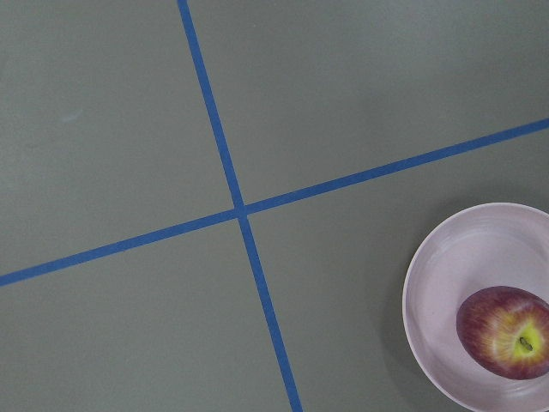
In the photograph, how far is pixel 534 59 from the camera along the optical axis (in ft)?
1.402

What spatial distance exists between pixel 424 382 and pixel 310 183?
8.96 inches

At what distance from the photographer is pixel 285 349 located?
393mm

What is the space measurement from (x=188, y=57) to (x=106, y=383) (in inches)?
13.30

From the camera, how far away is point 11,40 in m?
0.418

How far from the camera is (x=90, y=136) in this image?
16.11 inches

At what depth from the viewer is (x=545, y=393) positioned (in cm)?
37.3

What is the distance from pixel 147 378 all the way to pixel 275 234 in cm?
18.7

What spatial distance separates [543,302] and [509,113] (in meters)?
0.200

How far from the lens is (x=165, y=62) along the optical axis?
16.47 inches

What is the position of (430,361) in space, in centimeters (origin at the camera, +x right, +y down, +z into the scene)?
(14.9, 14.7, 38.0)

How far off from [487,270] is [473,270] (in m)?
0.015

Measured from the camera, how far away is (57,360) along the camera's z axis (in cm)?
38.7

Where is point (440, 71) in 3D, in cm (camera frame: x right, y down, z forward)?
(17.7, -14.5, 42.4)

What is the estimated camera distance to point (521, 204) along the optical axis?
16.20 inches

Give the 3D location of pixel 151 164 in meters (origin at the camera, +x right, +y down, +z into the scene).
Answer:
(-0.126, -0.044, 0.408)

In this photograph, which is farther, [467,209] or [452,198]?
[452,198]

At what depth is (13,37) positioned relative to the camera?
0.418m

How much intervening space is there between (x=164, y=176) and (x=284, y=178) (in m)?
0.123

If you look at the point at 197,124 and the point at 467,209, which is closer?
the point at 467,209
